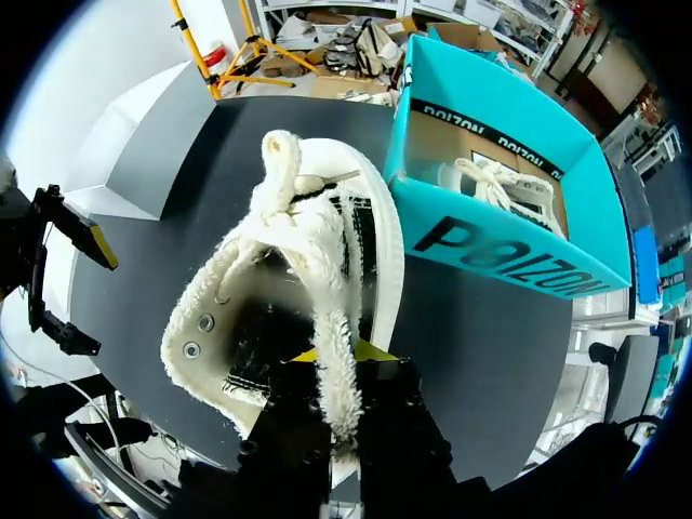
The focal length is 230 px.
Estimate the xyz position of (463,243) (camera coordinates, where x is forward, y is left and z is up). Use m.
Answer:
(0.204, -0.114, 0.013)

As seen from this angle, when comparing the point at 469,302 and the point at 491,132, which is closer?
the point at 469,302

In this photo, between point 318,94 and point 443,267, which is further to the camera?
point 318,94

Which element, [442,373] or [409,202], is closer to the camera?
[409,202]

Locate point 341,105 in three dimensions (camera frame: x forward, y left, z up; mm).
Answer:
(352, 11, 277)

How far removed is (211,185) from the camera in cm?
31.6

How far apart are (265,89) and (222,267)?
1916 mm

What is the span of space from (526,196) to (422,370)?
26.8 cm

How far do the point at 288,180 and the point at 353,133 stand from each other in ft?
0.925

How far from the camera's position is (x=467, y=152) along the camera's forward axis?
1.061 ft

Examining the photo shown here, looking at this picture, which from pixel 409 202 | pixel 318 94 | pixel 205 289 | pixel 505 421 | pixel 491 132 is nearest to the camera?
pixel 205 289

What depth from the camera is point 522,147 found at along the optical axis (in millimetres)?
301

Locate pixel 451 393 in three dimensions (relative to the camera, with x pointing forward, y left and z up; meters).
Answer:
(0.245, -0.141, -0.184)

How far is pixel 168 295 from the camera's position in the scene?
0.898ft

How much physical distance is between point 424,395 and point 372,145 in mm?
370

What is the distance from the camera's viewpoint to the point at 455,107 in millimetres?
301

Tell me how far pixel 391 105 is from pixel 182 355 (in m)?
1.549

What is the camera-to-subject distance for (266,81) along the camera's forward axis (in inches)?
48.03

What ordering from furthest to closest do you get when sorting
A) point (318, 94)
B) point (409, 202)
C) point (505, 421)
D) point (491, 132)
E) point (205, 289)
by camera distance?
point (318, 94) → point (491, 132) → point (505, 421) → point (409, 202) → point (205, 289)

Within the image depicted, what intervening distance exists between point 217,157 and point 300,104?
18.0 cm

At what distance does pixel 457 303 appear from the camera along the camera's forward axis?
273 millimetres

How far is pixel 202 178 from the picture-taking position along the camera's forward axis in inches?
12.58

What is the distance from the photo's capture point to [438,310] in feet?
0.891
